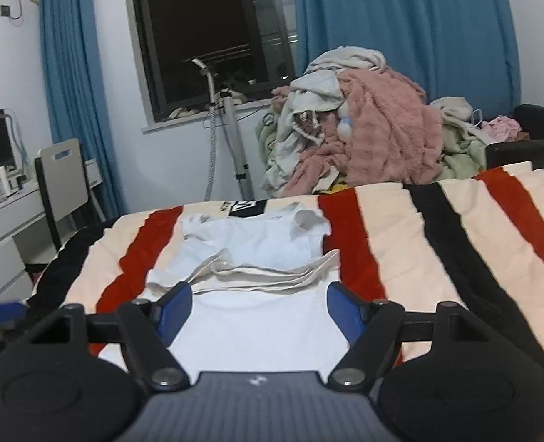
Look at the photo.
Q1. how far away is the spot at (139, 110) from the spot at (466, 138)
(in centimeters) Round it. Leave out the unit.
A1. 184

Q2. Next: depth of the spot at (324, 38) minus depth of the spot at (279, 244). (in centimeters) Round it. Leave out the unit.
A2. 92

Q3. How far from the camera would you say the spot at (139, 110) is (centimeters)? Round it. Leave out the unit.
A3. 175

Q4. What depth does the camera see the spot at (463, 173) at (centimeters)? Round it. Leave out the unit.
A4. 108

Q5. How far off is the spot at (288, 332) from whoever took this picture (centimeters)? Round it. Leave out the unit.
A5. 34

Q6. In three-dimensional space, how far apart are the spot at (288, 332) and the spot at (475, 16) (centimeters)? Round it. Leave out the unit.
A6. 201

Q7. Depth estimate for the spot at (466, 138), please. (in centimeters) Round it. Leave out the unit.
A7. 112

